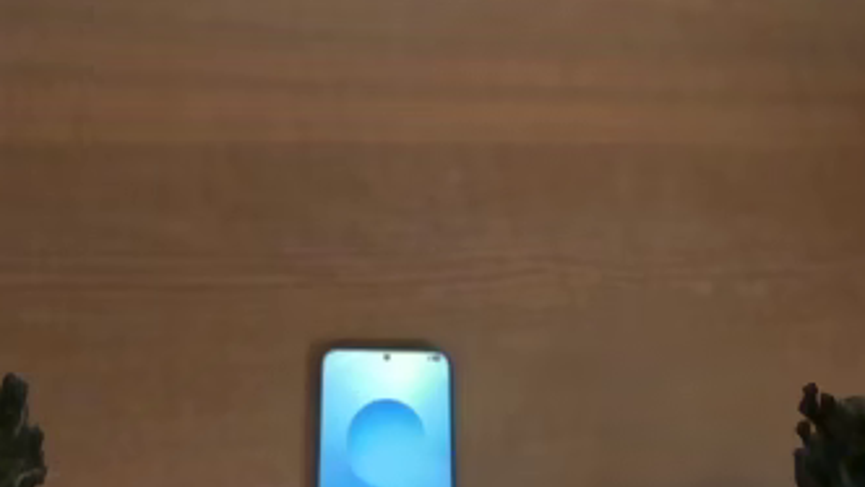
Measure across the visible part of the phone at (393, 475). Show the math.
Actual size ≈ 7.2 cm
Edges: (319, 475), (452, 475)
Apparent size = 452 - 319 = 133 px
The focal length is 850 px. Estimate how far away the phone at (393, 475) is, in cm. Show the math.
Depth = focal length × actual size / apparent size = 850 × 7.2 / 133 = 46.0 cm
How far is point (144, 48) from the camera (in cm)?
52.0
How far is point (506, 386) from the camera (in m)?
0.498
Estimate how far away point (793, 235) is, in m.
0.598
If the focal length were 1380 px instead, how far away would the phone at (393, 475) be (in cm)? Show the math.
Depth = focal length × actual size / apparent size = 1380 × 7.2 / 133 = 74.7 cm
